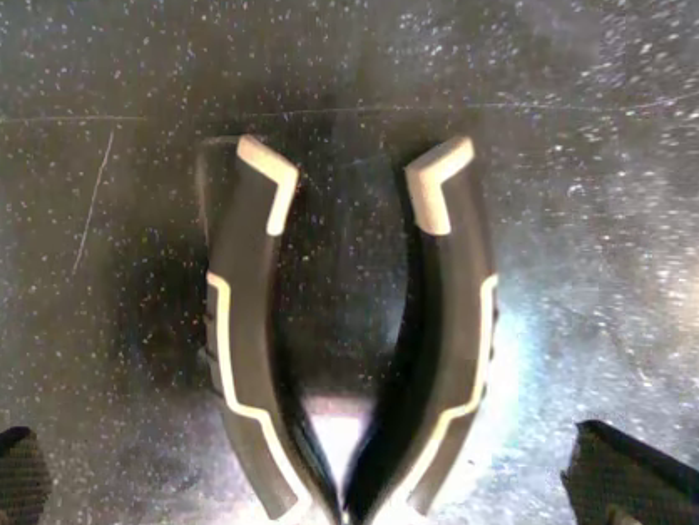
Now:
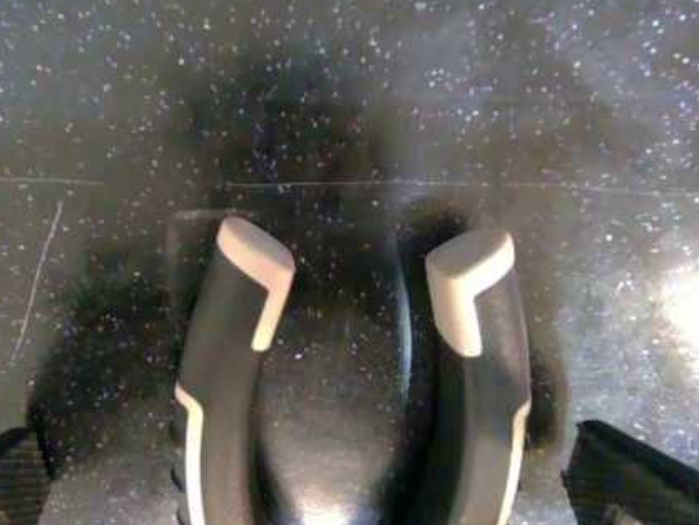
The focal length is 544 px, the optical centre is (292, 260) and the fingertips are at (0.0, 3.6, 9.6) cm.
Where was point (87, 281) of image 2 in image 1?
[133, 200]
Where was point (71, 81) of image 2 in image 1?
[118, 37]
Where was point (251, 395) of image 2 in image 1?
[270, 279]
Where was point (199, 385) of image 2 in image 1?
[226, 267]
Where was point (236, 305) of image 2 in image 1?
[253, 198]
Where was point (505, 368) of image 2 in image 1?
[472, 243]
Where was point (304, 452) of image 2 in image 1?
[315, 343]
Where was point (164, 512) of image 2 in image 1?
[199, 400]
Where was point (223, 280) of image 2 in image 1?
[242, 181]
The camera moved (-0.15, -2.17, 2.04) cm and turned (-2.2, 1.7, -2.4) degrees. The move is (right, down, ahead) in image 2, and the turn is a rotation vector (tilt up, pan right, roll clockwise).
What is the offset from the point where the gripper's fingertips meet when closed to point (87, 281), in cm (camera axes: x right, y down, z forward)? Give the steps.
Same point in image 1: (133, 200)
Lens distortion: small
Without the rotation = (133, 200) rotated by (2.2, -1.7, 2.4) degrees = (118, 171)
Disparity in y = 171 − 281 = -110 px
Pixels from centre = 171 − 260 = -89 px
Depth = (focal length × move down − pixels from centre × move ahead) ÷ disparity = (544 × (-2.17) − (-89) × 2.04) ÷ (-110) = (-1180.48 − (-181.56)) ÷ (-110) = -998.92 ÷ (-110) = 9.1 cm
Right of the camera = (x − centre x) × depth ÷ focal length = (87 − 292) × 9.1 ÷ 544 = -3.4 cm
Down from the camera = (y − centre y) × depth ÷ focal length = (281 − 260) × 9.1 ÷ 544 = 0.4 cm
Offset = (right, down, depth) − fingertips = (-3.4, 0.4, 9.1) − (0.0, 3.6, 9.6) = (-3.4, -3.2, -0.5) cm
If I closed now, would that point be between the fingertips? no
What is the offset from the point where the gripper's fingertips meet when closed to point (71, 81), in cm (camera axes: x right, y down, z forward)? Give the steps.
Same point in image 1: (118, 37)
Lens distortion: small
Without the rotation = (118, 37) rotated by (2.2, -1.7, 2.4) degrees = (107, 2)
Disparity in y = 2 − 81 = -79 px
Pixels from centre = 2 − 260 = -258 px
Depth = (focal length × move down − pixels from centre × move ahead) ÷ disparity = (544 × (-2.17) − (-258) × 2.04) ÷ (-79) = (-1180.48 − (-526.32)) ÷ (-79) = -654.16 ÷ (-79) = 8.3 cm
Right of the camera = (x − centre x) × depth ÷ focal length = (71 − 292) × 8.3 ÷ 544 = -3.4 cm
Down from the camera = (y − centre y) × depth ÷ focal length = (81 − 260) × 8.3 ÷ 544 = -2.7 cm
Offset = (right, down, depth) − fingertips = (-3.4, -2.7, 8.3) − (0.0, 3.6, 9.6) = (-3.4, -6.3, -1.3) cm
If I closed now, would that point be between the fingertips? no
